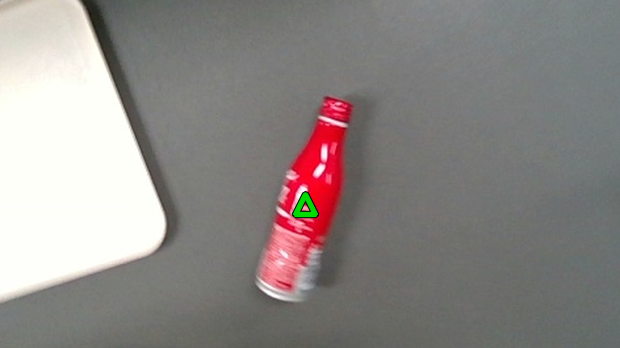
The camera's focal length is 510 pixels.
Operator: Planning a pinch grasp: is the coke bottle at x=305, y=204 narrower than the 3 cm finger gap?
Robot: no
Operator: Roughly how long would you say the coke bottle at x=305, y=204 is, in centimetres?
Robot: 18.5 cm
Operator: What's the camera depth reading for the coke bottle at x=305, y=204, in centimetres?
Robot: 43.0 cm
